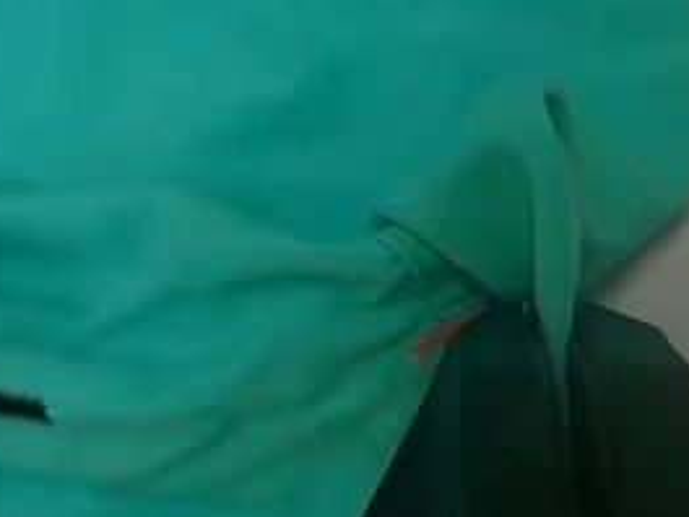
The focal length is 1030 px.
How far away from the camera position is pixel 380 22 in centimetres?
12.2

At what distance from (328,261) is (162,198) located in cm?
2.4

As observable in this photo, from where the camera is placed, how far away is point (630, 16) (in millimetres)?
110

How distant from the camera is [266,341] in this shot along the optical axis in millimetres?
107

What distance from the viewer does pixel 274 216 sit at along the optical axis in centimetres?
11.4

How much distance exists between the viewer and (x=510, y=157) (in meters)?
0.092

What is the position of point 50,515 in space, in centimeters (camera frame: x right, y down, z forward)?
(-3.3, 2.9, 12.0)

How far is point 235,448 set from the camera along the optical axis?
10.8cm

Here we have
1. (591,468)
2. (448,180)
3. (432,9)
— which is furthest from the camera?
(432,9)

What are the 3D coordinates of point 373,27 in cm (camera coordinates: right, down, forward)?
(0.3, -2.8, 12.2)

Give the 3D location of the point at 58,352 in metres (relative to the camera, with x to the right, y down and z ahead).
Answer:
(-0.032, 0.011, 0.121)

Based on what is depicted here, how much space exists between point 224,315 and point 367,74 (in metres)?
0.033

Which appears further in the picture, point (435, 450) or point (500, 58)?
point (500, 58)

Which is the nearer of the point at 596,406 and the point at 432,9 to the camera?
the point at 596,406

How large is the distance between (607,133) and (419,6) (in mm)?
29

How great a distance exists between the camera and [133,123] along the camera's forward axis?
127mm

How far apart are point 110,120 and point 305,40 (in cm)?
2.6

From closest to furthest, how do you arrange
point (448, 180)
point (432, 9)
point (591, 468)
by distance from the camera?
point (591, 468)
point (448, 180)
point (432, 9)

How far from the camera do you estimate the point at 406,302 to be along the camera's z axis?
0.330 feet

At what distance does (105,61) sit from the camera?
5.29 inches

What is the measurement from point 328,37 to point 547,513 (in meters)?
0.074
